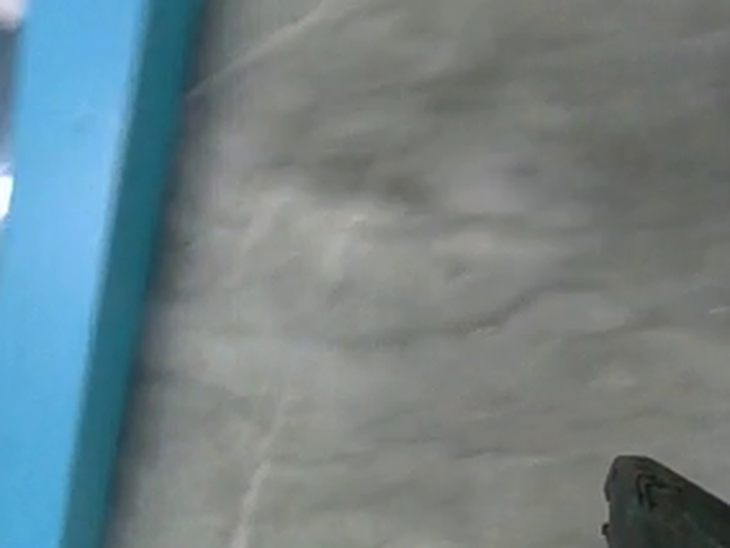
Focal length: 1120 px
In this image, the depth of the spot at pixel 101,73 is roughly 168 millimetres.
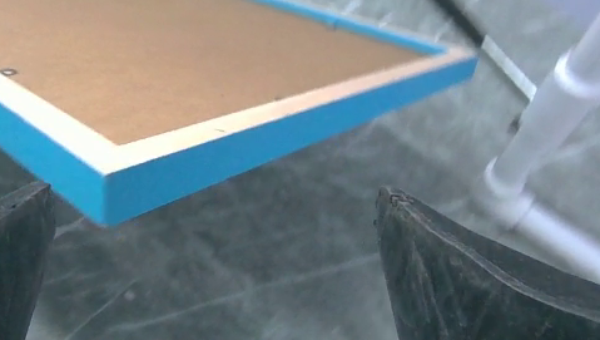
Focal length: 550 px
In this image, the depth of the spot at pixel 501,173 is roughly 475 millimetres.
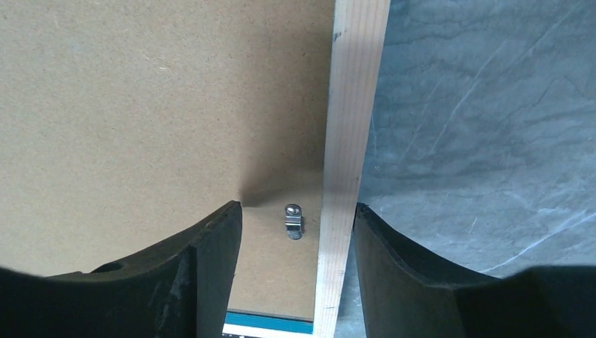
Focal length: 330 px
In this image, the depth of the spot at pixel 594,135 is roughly 121 millimetres.
